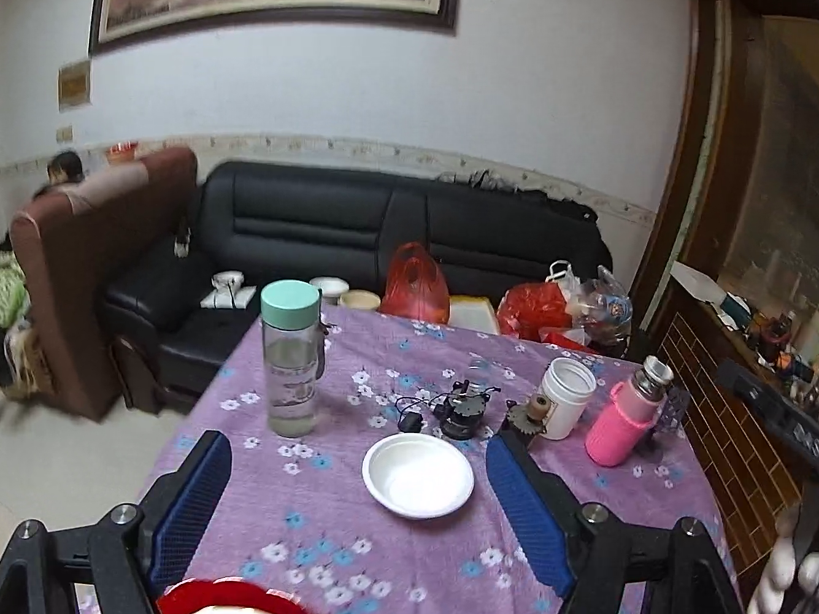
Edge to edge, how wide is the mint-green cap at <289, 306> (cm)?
~6 cm
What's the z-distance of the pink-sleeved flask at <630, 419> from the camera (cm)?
~43 cm
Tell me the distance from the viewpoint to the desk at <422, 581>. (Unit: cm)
~34 cm
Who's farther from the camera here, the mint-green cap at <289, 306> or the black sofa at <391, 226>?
the black sofa
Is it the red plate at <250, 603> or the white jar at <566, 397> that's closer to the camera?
the red plate
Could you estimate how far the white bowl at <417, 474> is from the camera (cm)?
~46 cm
